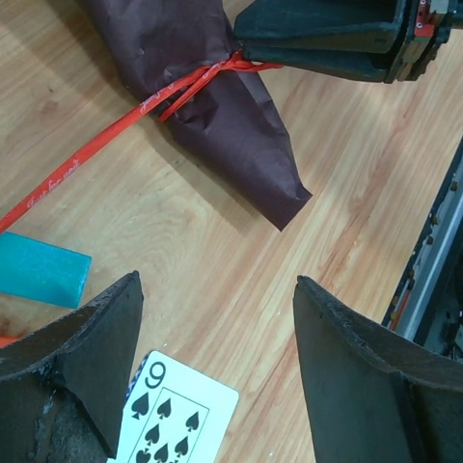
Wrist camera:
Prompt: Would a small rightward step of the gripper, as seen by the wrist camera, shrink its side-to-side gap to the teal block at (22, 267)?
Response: No.

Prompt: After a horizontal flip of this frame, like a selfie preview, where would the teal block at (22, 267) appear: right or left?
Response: Right.

